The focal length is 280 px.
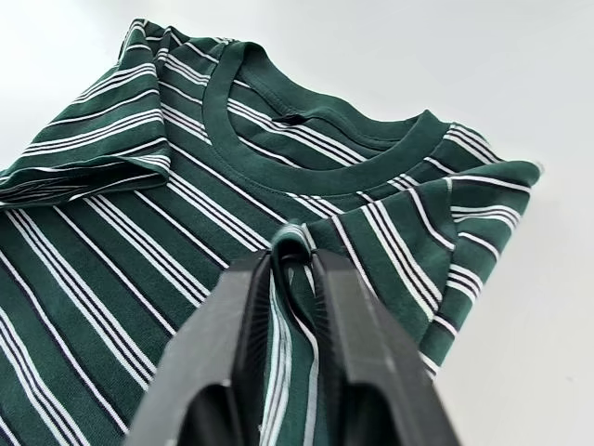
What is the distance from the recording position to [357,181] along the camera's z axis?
0.504 feet

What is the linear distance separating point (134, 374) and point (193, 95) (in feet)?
0.57

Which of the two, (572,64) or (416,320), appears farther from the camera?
(572,64)

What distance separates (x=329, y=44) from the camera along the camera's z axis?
21.5 cm

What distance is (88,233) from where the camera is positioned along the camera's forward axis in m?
0.16

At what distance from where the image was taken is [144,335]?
0.14 metres

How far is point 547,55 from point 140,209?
281 mm

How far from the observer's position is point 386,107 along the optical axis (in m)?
0.18

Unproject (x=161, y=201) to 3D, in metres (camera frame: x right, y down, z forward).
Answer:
(-0.079, -0.023, 0.166)

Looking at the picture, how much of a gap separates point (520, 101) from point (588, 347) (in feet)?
0.46

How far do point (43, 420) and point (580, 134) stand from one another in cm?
30.9

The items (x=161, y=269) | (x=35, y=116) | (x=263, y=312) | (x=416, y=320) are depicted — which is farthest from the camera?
(x=35, y=116)

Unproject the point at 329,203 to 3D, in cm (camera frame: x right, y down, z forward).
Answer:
(1.9, -2.0, 15.2)

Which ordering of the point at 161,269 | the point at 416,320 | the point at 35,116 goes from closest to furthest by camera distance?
the point at 416,320
the point at 161,269
the point at 35,116

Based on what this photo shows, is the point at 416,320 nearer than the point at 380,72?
Yes

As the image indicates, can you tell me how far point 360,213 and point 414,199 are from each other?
0.081ft

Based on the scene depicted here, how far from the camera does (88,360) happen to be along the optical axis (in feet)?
0.44

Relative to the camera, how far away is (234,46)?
200 mm

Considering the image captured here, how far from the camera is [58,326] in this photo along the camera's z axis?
0.14 m

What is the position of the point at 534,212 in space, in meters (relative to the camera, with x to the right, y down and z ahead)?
(0.119, -0.014, 0.139)

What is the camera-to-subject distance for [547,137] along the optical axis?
0.16m

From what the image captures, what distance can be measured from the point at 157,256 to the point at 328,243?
93 millimetres
